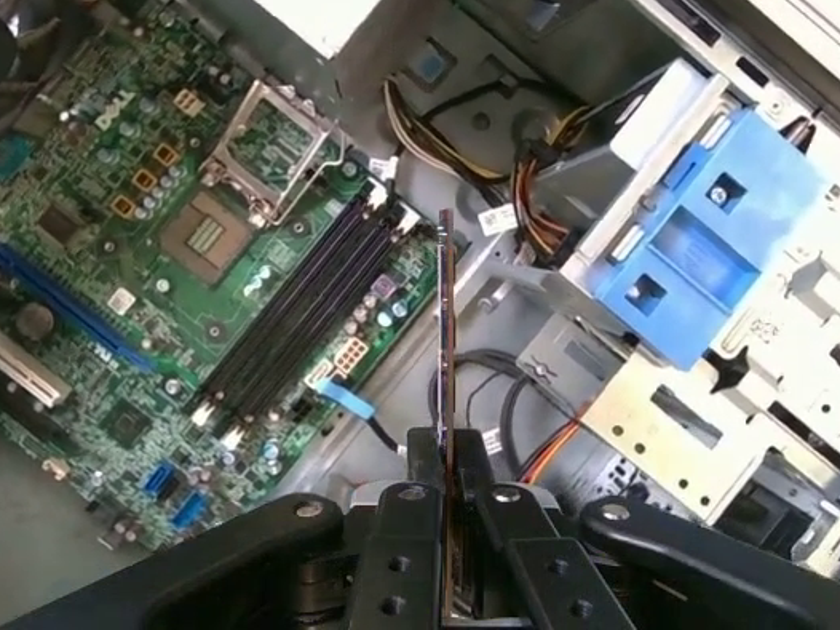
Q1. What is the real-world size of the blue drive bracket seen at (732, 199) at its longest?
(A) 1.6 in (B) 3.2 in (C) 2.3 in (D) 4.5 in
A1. B

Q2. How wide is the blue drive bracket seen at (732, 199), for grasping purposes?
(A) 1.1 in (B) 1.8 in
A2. B

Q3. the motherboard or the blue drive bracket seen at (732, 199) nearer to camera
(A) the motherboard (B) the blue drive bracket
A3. B

